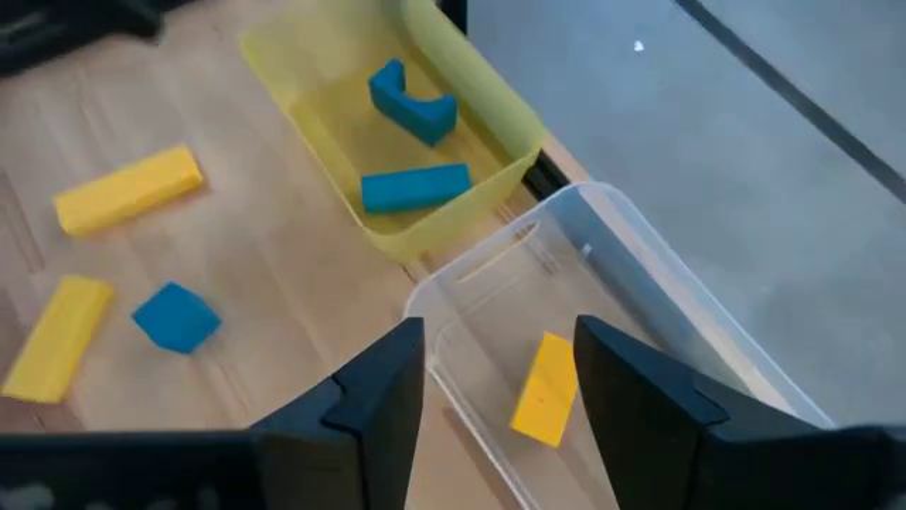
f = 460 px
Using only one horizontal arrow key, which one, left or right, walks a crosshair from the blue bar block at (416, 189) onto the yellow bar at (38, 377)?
left

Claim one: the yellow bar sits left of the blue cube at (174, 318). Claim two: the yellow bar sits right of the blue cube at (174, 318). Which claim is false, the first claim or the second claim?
the second claim

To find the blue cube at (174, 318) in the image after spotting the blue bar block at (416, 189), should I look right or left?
left

